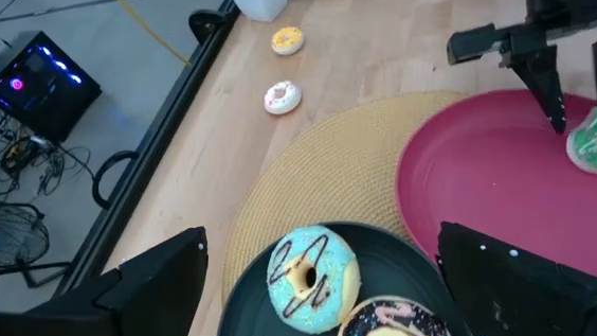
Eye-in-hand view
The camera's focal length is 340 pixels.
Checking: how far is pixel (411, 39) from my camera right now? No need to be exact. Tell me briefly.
Along the camera's viewing axis, pixel (411, 39) is 0.44 metres out.
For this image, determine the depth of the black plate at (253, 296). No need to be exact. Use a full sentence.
Judging by eye, the black plate at (253, 296) is 0.30 metres from the camera.
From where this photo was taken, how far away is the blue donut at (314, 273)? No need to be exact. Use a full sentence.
Along the camera's viewing axis, the blue donut at (314, 273) is 0.28 metres out.
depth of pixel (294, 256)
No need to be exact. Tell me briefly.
Along the camera's viewing axis, pixel (294, 256) is 0.28 metres out.
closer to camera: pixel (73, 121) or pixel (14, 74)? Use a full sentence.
Comparing pixel (73, 121) with pixel (14, 74), the nearer to the camera is pixel (14, 74).
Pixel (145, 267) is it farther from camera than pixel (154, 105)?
no
